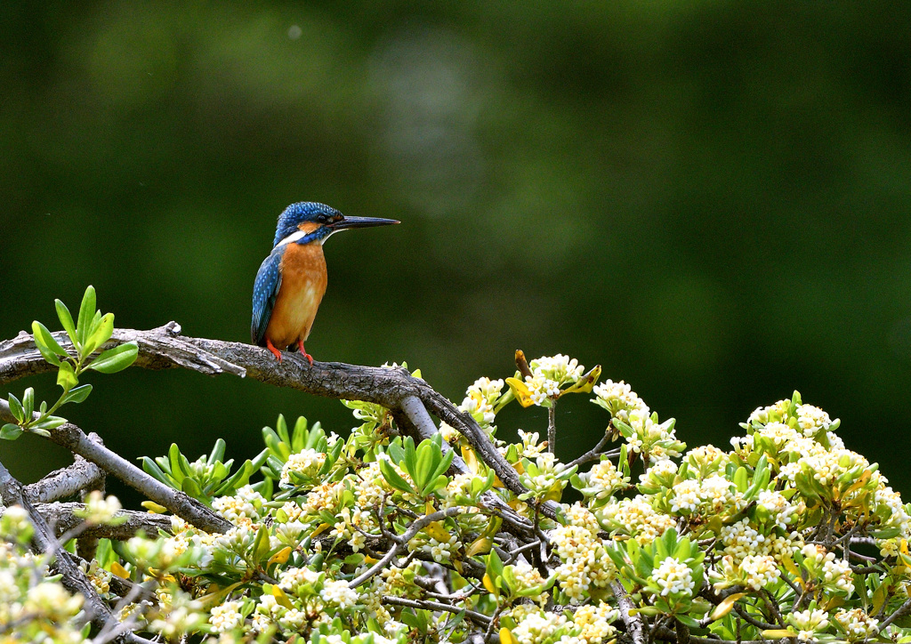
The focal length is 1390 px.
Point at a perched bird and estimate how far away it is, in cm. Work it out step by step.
Pixel: (297, 274)
Opposite edges: (266, 347), (325, 205)
Size in the image = sqrt((325 - 266)^2 + (347 - 205)^2) = 154 px
Physical size: about 10.2 cm
Depth = focal length * physical size / size in the image = 1390 * 10.2 / 154 = 92.1 cm
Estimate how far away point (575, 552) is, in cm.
57.5
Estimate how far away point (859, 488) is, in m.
0.60
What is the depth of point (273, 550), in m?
0.59
